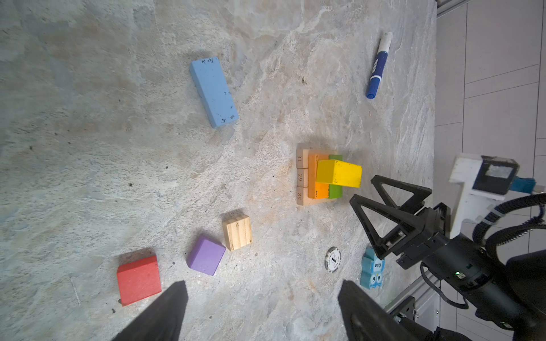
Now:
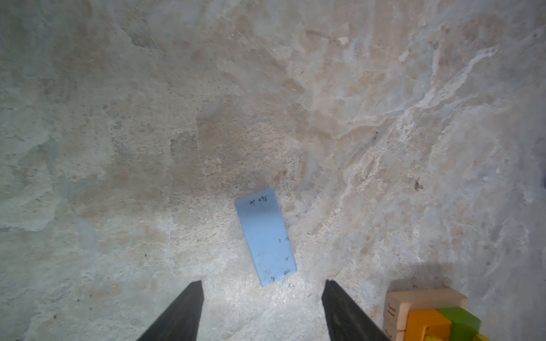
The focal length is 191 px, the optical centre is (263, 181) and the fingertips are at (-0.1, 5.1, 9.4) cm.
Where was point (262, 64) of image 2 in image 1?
out of view
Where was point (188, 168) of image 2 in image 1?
[149, 35]
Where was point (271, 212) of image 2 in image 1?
[216, 71]
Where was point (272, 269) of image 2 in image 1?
[222, 113]
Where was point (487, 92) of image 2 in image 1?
[330, 32]
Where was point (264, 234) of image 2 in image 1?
[213, 86]
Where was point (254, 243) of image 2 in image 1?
[207, 92]
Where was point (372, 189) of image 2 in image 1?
[278, 78]
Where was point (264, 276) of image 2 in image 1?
[217, 118]
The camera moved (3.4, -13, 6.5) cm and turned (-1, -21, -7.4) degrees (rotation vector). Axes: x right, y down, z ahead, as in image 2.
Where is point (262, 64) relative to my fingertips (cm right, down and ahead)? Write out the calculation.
Same point in image 1: out of view, so can't triangulate
Depth ≈ 13.5 cm
Right of the camera ≈ -0.1 cm
Down from the camera ≈ -7.7 cm
From the fingertips = (right, down, depth) - fingertips = (-0.1, -7.7, 13.5) - (-0.1, 5.1, 9.4) = (0.0, -12.8, 4.1) cm
Between the fingers? no
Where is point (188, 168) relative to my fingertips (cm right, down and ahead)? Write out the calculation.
Same point in image 1: (149, 35)
Lens distortion: small, but non-square pixels can throw off triangulation
Depth ≈ 13.4 cm
Right of the camera = (x - centre x) · depth / focal length = (188 - 263) · 13.4 / 191 = -5.3 cm
Down from the camera = (y - centre y) · depth / focal length = (168 - 181) · 13.4 / 191 = -0.9 cm
From the fingertips = (right, down, depth) - fingertips = (-5.3, -0.9, 13.4) - (-0.1, 5.1, 9.4) = (-5.2, -6.0, 4.0) cm
Between the fingers? no
